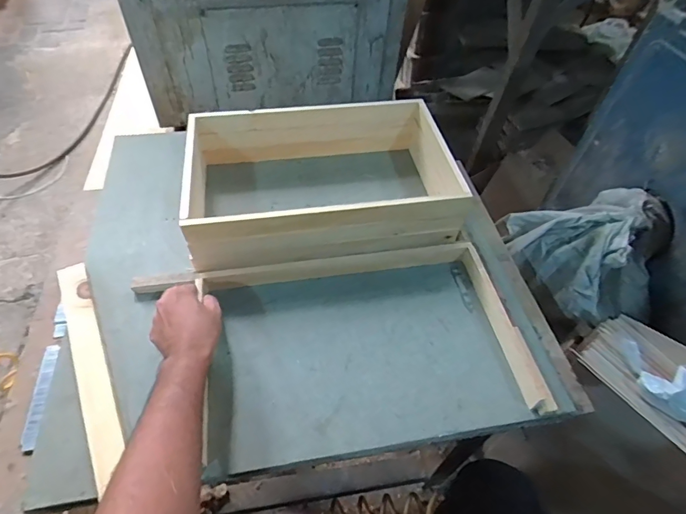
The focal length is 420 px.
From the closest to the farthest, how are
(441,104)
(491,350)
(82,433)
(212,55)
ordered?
(82,433) < (491,350) < (212,55) < (441,104)

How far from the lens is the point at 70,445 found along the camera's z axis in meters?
0.446

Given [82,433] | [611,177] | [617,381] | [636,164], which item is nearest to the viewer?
[82,433]

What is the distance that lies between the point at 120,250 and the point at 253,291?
0.699 feet

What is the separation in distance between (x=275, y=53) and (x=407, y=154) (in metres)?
0.686

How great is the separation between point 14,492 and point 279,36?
117.5 centimetres

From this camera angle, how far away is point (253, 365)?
514mm

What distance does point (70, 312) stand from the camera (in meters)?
0.538

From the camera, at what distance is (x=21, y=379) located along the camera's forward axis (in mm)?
496

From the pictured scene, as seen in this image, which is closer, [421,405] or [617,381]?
[421,405]

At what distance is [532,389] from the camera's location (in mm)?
483

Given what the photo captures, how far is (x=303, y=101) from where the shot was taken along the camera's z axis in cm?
137.8

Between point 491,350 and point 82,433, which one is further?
point 491,350

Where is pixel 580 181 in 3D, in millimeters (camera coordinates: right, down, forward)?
(500, -160, 880)

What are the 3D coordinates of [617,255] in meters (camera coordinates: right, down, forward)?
(0.424, -0.003, 0.644)

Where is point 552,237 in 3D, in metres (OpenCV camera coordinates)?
(0.364, -0.033, 0.726)

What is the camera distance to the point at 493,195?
4.164ft

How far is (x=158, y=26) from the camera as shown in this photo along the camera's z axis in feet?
3.700

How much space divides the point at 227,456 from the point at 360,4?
4.013 feet

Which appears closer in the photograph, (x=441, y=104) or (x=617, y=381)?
(x=617, y=381)

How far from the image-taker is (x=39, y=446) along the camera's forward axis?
0.448 metres

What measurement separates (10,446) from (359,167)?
2.038 ft

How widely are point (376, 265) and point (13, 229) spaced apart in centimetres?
117.9
